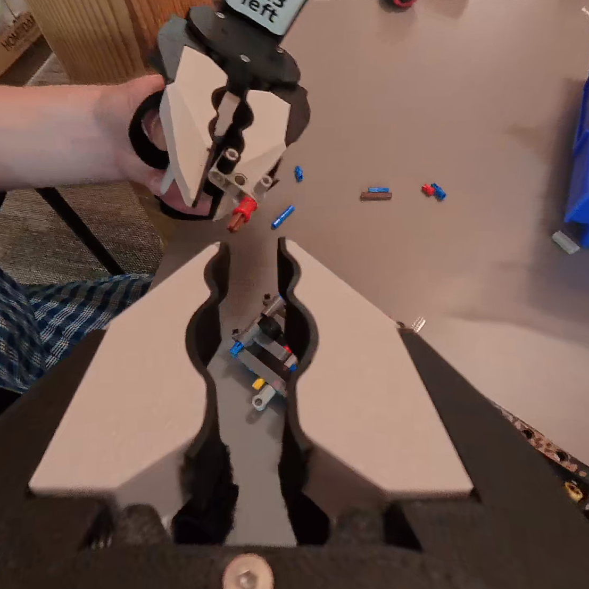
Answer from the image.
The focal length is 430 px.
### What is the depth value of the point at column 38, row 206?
57.4 in or so.

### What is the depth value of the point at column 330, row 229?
13.3 in or so.

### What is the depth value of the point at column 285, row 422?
10.4 in or so.

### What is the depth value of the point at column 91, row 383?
3.0 in or so.

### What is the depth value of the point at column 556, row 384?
10.6 in or so.

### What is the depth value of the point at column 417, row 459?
2.8 in or so.

